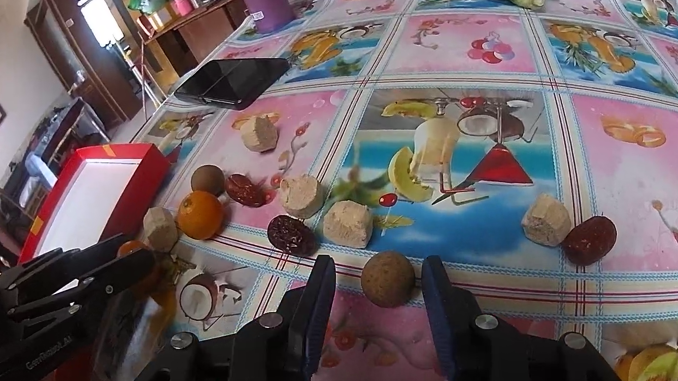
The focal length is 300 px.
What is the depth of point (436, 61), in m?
0.23
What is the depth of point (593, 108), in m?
0.16
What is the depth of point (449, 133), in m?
0.18
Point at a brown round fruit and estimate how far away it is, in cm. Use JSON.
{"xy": [389, 280], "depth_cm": 11.3}
